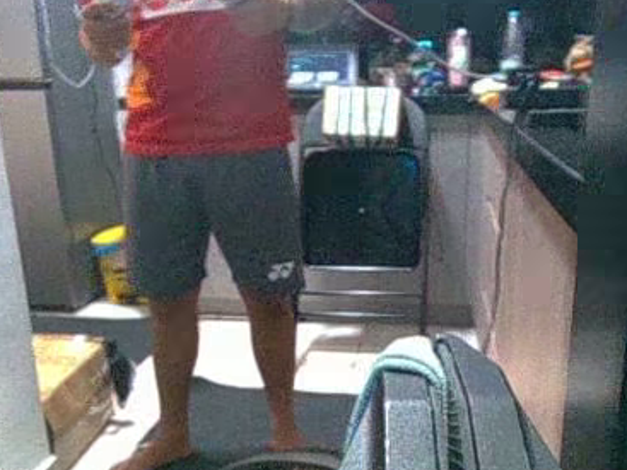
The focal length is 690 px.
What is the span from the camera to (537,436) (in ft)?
0.274

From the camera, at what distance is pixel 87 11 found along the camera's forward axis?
1213 mm

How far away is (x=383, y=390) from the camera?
0.290 feet

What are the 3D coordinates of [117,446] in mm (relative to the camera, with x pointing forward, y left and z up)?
(1594, 449, -488)

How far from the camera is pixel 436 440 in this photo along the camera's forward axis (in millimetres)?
82

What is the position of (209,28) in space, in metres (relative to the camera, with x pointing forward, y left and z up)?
(1.197, 0.173, 0.351)

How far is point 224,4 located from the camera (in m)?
1.177

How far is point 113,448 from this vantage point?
1.587m

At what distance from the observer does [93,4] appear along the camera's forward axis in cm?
121.3

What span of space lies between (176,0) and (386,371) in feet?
3.925

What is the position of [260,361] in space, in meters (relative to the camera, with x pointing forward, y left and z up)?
(1.417, 0.105, -0.260)

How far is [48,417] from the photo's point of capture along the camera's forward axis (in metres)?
1.389

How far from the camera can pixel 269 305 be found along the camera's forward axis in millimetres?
1372
